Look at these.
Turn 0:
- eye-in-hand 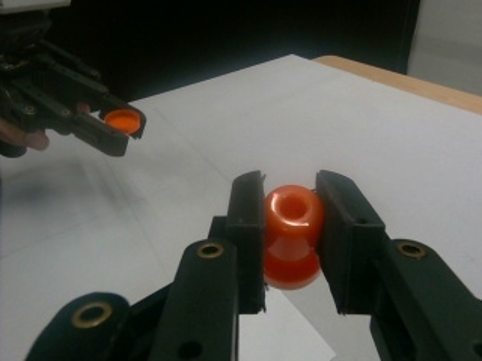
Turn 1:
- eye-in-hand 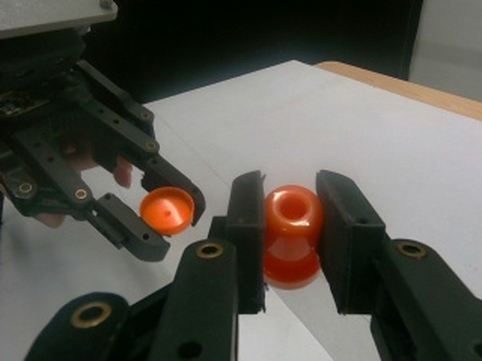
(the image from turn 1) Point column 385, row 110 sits 416 millimetres from the camera.
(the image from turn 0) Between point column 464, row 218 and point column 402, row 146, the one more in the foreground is point column 464, row 218.
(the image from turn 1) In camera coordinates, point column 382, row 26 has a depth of 1171 millimetres.
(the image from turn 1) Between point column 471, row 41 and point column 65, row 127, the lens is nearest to point column 65, row 127.
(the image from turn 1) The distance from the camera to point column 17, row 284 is 258 millimetres.
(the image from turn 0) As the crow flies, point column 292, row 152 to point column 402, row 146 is 117 millimetres.
